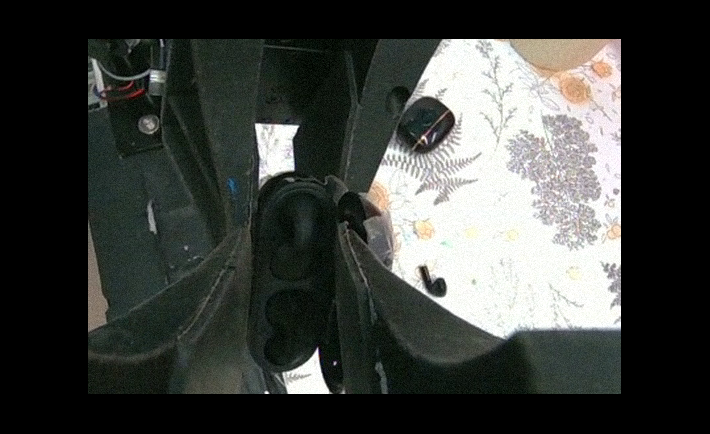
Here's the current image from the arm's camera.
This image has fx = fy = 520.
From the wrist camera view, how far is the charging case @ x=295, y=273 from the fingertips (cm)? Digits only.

1.6

